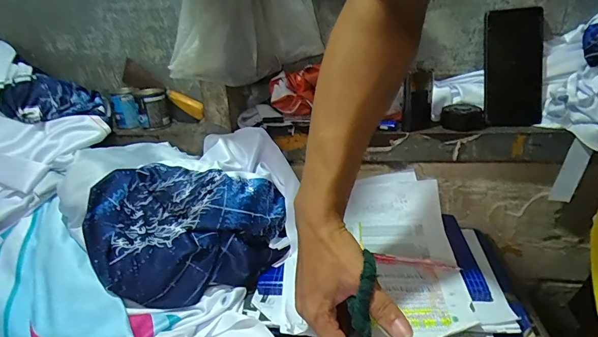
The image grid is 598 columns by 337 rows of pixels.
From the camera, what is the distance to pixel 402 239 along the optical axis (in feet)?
1.818

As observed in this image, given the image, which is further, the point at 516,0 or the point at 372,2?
the point at 516,0

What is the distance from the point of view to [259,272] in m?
0.505

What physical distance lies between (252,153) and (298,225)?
207 mm

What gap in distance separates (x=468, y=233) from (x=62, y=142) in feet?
2.130

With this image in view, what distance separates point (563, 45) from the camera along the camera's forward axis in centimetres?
54.2

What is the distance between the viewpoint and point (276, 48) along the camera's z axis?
1.996 feet

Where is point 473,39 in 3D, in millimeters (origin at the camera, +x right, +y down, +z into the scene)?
(266, -197, 571)

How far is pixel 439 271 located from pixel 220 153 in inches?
13.38

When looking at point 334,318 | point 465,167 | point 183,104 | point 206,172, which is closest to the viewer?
point 334,318

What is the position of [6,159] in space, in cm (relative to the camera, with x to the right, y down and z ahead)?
(-41.9, -1.3, 53.5)

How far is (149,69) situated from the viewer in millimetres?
665

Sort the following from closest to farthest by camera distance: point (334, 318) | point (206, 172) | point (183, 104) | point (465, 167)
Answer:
point (334, 318) < point (206, 172) < point (465, 167) < point (183, 104)

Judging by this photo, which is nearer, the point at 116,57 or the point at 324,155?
the point at 324,155

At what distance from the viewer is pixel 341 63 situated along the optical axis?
0.367 meters

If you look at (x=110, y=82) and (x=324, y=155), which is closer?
(x=324, y=155)

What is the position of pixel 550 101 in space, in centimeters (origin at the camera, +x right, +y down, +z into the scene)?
(36.1, -9.6, 53.6)

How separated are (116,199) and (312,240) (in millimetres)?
263

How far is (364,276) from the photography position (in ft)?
1.060

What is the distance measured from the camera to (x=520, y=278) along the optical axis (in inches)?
24.42

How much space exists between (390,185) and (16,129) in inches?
22.78

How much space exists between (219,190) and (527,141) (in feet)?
1.425

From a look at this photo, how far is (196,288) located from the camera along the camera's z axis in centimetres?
45.8
